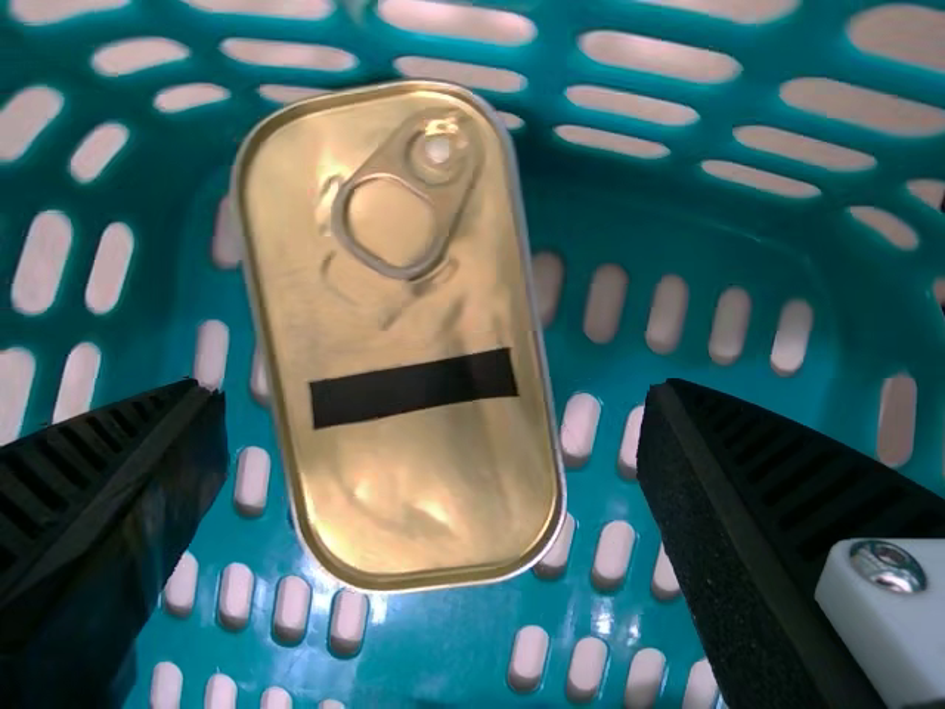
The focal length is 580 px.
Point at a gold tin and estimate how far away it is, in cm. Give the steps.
Position in the image: (378, 203)
Endpoints: (360, 89), (438, 586)
Size in pixels = √((438 - 360)² + (586 - 89)²) = 503 px
True size ≈ 9.8 cm
Distance = focal length × true size / size in pixels = 580 × 9.8 / 503 = 11.3 cm
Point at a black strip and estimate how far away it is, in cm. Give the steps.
Position in the image: (470, 377)
Endpoints: (312, 405), (513, 371)
Size in pixels = √((513 - 312)² + (405 - 371)²) = 204 px
True size ≈ 4.0 cm
Distance = focal length × true size / size in pixels = 580 × 4.0 / 204 = 11.4 cm
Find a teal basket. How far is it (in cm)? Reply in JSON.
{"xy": [733, 158], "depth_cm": 12.2}
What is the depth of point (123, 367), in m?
0.153
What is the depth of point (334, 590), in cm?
17.5
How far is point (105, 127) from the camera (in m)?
0.126
